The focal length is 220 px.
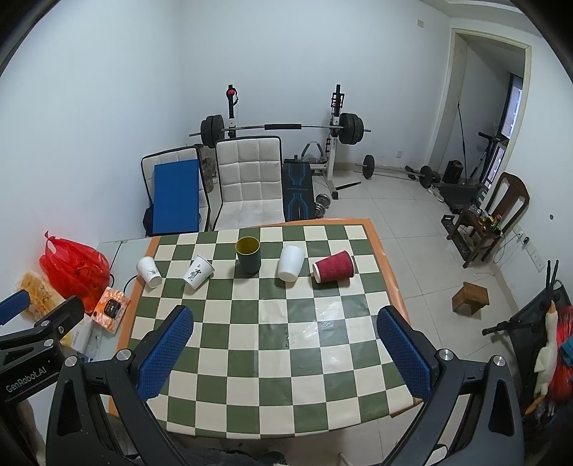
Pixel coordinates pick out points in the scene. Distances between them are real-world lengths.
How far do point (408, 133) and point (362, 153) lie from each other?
0.709 metres

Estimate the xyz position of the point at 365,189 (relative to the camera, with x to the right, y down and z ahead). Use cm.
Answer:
(91.2, -60.3, 233.8)

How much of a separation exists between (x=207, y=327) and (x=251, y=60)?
2209 mm

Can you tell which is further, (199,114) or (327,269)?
(199,114)

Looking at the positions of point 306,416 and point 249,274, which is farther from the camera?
point 249,274

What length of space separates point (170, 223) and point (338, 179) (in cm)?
193.6

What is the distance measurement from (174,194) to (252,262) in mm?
836

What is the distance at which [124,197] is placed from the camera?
3.198 ft

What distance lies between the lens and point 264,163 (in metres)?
1.267

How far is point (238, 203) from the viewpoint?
4.577ft

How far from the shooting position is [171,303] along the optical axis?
0.589 m

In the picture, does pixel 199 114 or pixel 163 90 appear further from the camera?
pixel 199 114

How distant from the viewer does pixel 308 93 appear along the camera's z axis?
6.150 feet

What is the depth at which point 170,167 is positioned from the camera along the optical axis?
1144 mm

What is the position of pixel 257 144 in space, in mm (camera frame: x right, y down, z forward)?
(-163, -573, 1194)

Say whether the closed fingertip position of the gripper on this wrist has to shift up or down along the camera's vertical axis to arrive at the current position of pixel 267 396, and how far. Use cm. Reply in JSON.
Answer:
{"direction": "down", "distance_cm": 33.0}

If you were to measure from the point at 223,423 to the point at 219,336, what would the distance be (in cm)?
24.0

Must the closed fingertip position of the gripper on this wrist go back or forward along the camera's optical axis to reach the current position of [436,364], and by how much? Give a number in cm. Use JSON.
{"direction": "back", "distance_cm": 7.1}

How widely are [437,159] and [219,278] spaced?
10.746 ft

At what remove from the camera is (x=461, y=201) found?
7.030 feet

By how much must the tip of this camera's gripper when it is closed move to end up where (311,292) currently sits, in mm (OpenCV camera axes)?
(75, 111, 503)

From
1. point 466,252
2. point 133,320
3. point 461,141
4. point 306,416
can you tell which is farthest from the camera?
point 461,141

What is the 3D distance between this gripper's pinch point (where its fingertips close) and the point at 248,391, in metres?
0.453

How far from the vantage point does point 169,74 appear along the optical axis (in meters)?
1.263

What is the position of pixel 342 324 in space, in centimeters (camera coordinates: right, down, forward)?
(15.8, 22.6, 55.9)

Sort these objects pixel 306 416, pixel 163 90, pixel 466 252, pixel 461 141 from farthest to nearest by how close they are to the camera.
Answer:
pixel 461 141
pixel 466 252
pixel 163 90
pixel 306 416

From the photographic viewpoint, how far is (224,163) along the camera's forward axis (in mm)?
1239
